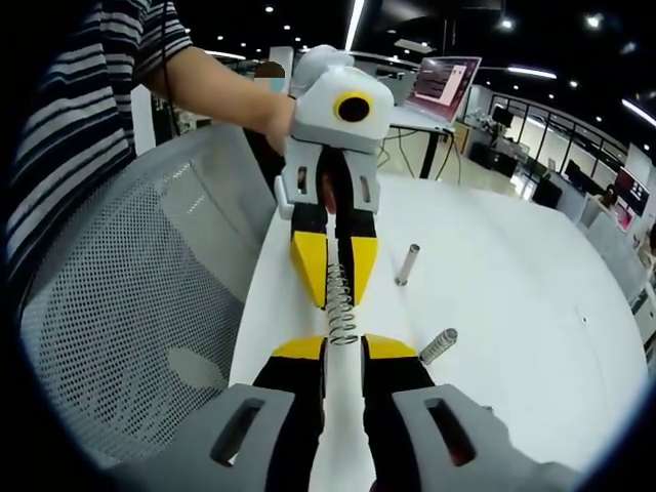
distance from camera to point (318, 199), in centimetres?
Approximately 15.1 centimetres.
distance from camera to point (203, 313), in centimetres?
Approximately 19.8 centimetres.
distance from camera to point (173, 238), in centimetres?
Approximately 18.4 centimetres.
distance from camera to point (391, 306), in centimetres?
Approximately 23.1 centimetres.
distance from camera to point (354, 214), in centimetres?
Approximately 15.6 centimetres.
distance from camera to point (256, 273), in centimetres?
Approximately 25.3 centimetres.
